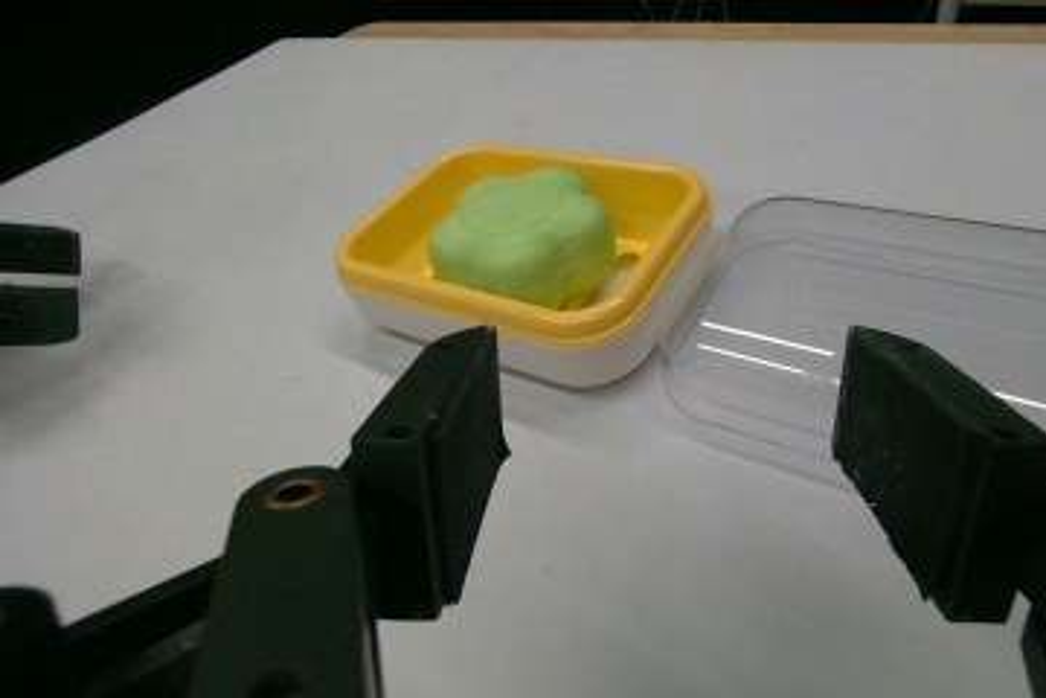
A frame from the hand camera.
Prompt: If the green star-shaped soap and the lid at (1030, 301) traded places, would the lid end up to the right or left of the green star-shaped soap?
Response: left

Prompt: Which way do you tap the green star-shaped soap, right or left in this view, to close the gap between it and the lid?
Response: right

